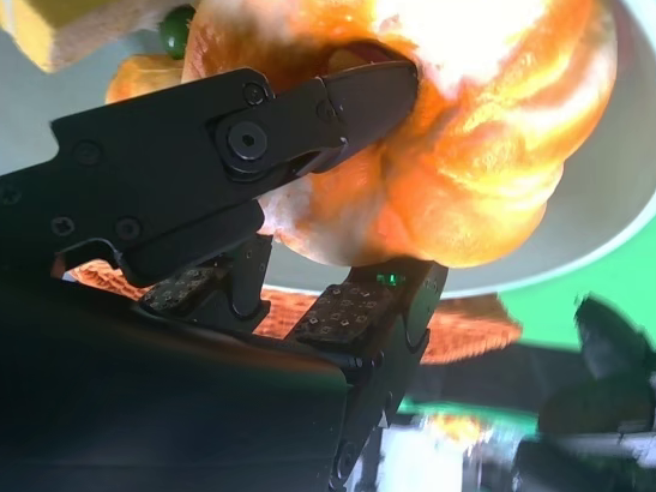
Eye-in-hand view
Is the gap between the camera and the spot at x=444, y=415 smaller than 60 cm? no
Camera-to-spot at x=190, y=438 range (cm)? Digits only. 5.7
The spot at x=216, y=161 or the spot at x=411, y=466, farther from camera? spot at x=411, y=466
Which of the spot at x=146, y=487 and the spot at x=513, y=347 is at the greater distance from the camera? spot at x=513, y=347
Find the distance between the spot at x=152, y=447 and the camera. (Unit: cm) Digits only. 5.4
What is the distance between the spot at x=513, y=347 and the spot at x=444, y=415, measured point to point (cm)? Digits only. 20.9
How much distance lies between the spot at x=152, y=447 and the spot at x=216, y=161, point to point (cm)? Digits only. 4.4
